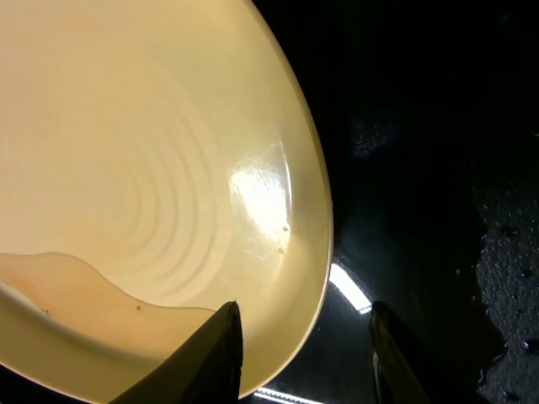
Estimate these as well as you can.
[request] the move, not forward, that aims the claw at the yellow plate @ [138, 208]? (Unit: inches)
[reply] left: 2.2 and up: 0.6
